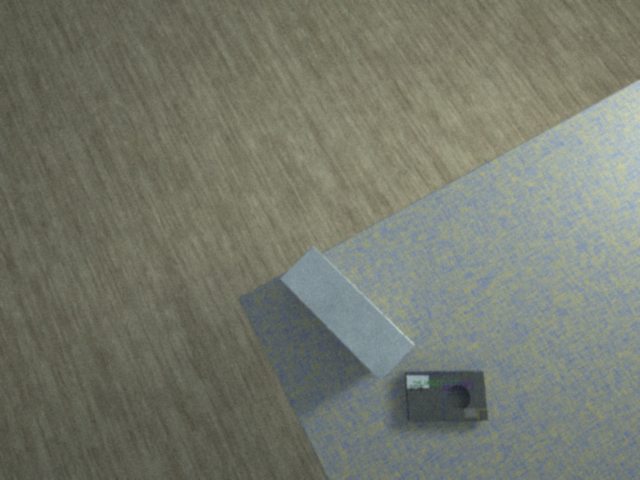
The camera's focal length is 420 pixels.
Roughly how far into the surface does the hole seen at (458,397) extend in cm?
about 0.6cm
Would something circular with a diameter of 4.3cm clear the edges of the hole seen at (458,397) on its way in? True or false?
false
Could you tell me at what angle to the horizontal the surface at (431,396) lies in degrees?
about 0°
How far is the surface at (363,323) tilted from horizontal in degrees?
about 0°
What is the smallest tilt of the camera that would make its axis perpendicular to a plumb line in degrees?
about 78°
